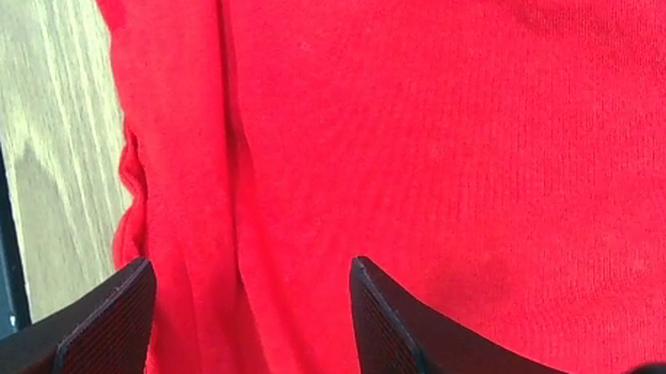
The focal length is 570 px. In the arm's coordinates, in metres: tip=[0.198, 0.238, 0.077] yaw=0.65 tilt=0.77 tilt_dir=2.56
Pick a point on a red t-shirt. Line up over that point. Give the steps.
Red t-shirt: at (436, 61)
Going straight down, the gripper lands at: (308, 225)
Error right in the picture ~ 0.044 m
Error up in the picture ~ 0.056 m
Picture right, in the arm's axes = (cos(yaw), sin(yaw)) = (cos(0.65), sin(0.65)) = (0.796, 0.605)
Picture up, in the arm's axes = (-sin(yaw), cos(yaw)) = (-0.605, 0.796)
Move = error right * picture right + error up * picture up = 0.044 * (0.796, 0.605) + 0.056 * (-0.605, 0.796) = (0.001, 0.071) m
Goal = tip + move = (0.198, 0.238) + (0.001, 0.071) = (0.199, 0.309) m
Distance to move = sqrt(0.001**2 + 0.071**2) = 0.071 m
Already lined up (within 0.02 m)? 0.071 >= 0.02, so no
